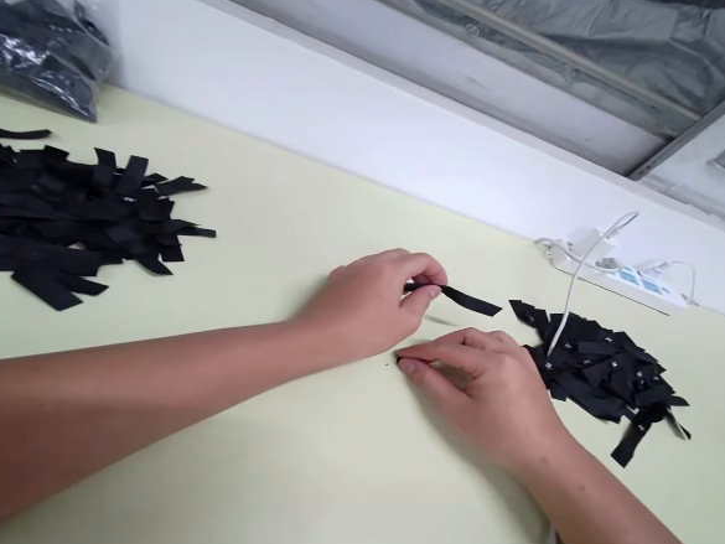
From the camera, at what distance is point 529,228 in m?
0.57

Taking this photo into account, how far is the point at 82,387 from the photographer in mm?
167

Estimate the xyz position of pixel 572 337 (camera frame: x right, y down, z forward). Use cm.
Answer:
(21.4, 8.8, 38.4)

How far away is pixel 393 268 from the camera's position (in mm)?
266

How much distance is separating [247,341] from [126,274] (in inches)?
5.46

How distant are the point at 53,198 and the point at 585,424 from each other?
48.5 centimetres

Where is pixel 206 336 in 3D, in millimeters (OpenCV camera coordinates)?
(-79, 44, 207)

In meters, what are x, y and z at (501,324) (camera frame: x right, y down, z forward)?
(0.149, 0.075, 0.409)

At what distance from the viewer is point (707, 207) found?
22.84 inches

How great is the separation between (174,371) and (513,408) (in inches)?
7.58

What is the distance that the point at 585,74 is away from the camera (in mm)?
646

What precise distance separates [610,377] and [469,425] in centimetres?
19.0

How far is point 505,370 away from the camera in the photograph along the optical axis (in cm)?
24.4

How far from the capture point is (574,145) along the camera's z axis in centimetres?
58.9

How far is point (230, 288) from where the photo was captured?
314 millimetres

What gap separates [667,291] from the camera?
57.2 cm
